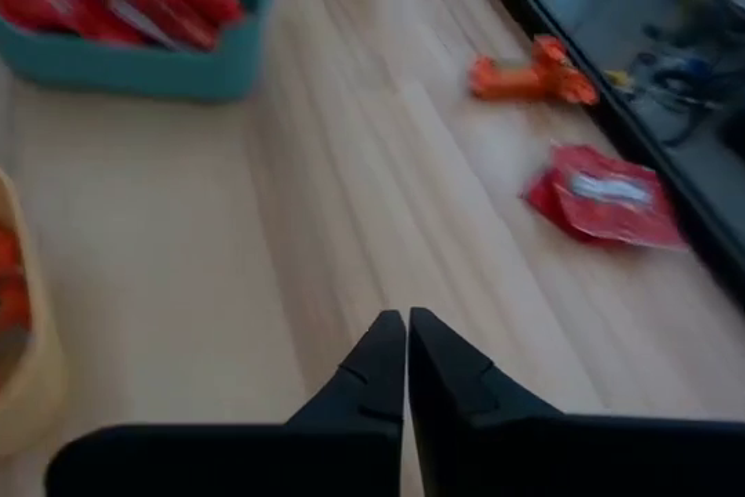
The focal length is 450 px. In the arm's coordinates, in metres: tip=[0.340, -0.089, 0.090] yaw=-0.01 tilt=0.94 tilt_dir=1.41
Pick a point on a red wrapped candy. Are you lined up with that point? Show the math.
Red wrapped candy: pixel (609, 196)
Going straight down, the gripper lands at: (328, 417)
Gap right in the picture ~ 0.173 m
Gap up in the picture ~ 0.139 m
Picture right, in the arm's axes = (cos(yaw), sin(yaw)) = (cos(-0.01), sin(-0.01)) = (1.000, -0.010)
Picture up, in the arm's axes = (-sin(yaw), cos(yaw)) = (0.010, 1.000)
Move = gap right * picture right + gap up * picture up = 0.173 * (1.000, -0.010) + 0.139 * (0.010, 1.000) = (0.174, 0.137) m
Goal = tip + move = (0.340, -0.089) + (0.174, 0.137) = (0.514, 0.048) m
Length of the move = sqrt(0.174**2 + 0.137**2) = 0.221 m
Lined up (within 0.02 m)? 0.221 >= 0.02, so no
